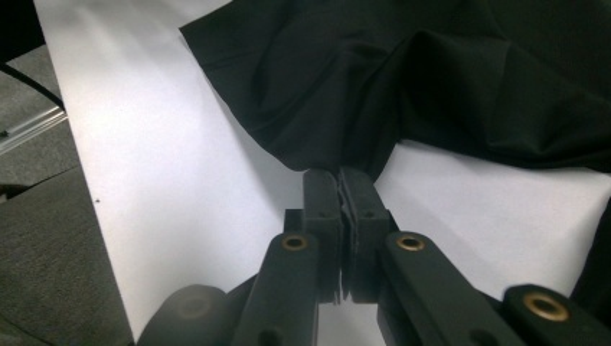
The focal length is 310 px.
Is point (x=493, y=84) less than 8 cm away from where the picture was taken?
no

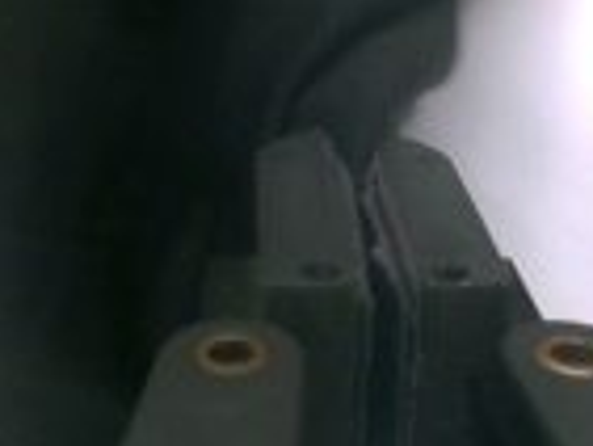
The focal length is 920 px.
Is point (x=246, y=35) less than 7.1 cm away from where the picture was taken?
no

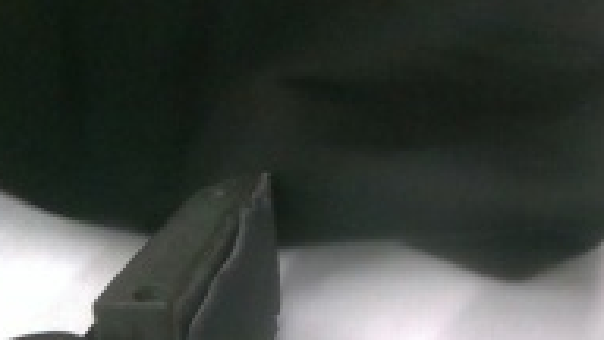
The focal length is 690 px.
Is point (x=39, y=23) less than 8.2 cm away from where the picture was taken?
no

